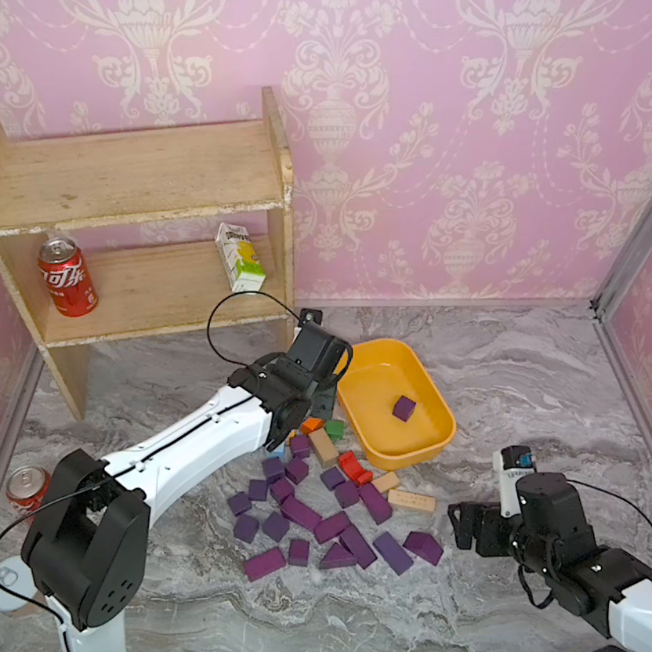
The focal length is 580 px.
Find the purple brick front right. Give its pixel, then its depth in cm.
(397, 558), 88.7 cm
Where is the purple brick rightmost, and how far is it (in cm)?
(424, 545), 88.0 cm
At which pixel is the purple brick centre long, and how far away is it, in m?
(300, 514), 0.924 m
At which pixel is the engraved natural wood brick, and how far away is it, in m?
(396, 498), 0.941 m
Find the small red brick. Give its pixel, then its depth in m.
(349, 462), 0.981 m
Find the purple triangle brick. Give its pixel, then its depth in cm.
(337, 556), 87.1 cm
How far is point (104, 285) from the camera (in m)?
0.978
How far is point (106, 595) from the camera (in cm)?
48.2
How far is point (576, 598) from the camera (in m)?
0.606
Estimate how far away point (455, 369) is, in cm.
112.2
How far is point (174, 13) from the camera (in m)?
0.829
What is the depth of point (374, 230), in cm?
111.5
